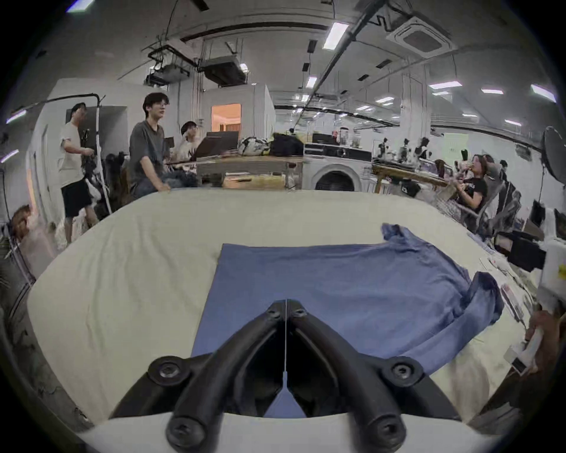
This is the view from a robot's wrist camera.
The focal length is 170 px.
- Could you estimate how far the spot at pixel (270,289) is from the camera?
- 0.30 m or so.
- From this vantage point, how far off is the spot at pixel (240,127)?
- I'd estimate 5.26 m.
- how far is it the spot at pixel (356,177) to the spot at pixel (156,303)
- Somewhere around 1.43 m.
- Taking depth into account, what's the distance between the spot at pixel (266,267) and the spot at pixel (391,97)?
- Just about 8.27 m.
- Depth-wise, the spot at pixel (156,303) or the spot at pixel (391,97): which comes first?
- The spot at pixel (156,303) is closest.
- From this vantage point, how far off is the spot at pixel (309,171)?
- I'd estimate 1.24 m.
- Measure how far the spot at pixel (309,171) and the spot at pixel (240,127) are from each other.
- ~5.41 m
